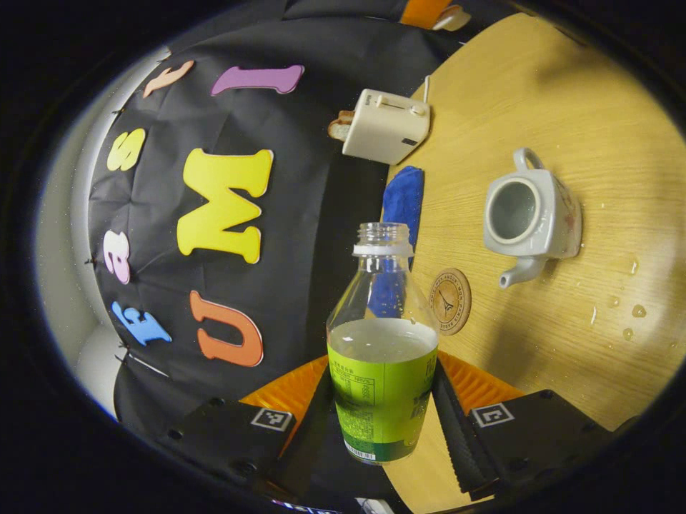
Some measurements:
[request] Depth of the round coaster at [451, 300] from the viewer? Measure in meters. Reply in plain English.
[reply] From where the picture was taken, the round coaster at [451, 300] is about 0.217 meters away.
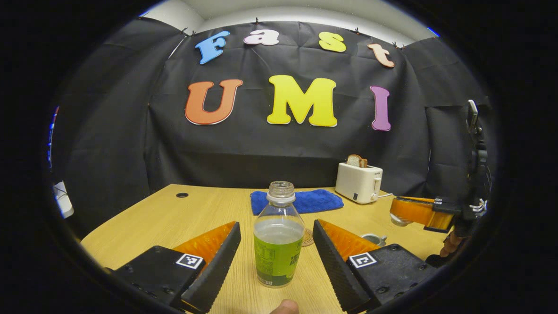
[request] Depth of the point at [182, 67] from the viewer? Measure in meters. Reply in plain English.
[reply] From where the picture was taken, the point at [182, 67] is about 0.590 meters away.
